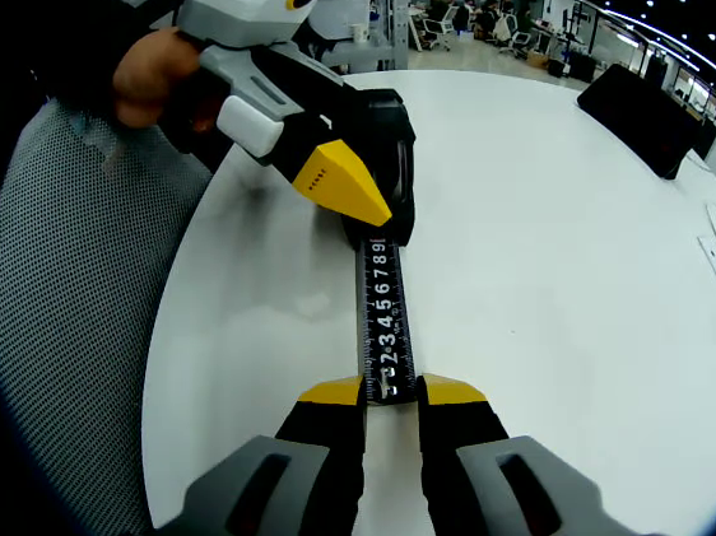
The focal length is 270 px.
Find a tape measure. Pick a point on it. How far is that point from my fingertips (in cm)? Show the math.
Where the fingertips would meet: pixel (392, 373), depth ≈ 12.5 cm
Tape measure: pixel (389, 371), depth ≈ 11.4 cm
Ahead = object depth − fingertip depth = 11.4 − 12.5 = -1.1 cm
Right of the fingertips ≈ -0.2 cm
Down from the fingertips ≈ -0.7 cm
Distance = √(ahead² + right² + down²) = √((-1.1)² + (-0.2)² + (-0.7)²) = 1.3 cm
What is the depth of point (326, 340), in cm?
13.9
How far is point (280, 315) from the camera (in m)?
0.15
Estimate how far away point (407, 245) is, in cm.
17.2
